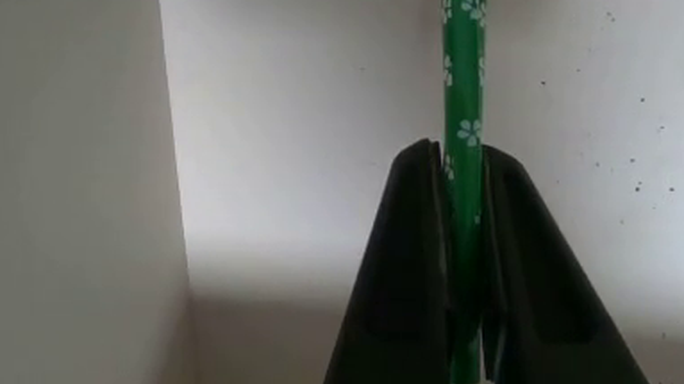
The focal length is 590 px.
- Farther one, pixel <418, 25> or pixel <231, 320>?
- pixel <231, 320>
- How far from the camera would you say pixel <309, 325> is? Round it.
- Approximately 24 cm.
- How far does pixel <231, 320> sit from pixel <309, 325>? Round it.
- Roughly 3 cm.
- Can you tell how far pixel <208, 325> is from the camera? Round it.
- Roughly 24 cm.
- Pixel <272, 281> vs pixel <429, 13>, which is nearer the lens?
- It looks like pixel <429, 13> is nearer.
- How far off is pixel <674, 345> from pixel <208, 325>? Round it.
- ~18 cm
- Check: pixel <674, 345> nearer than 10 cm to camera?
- No
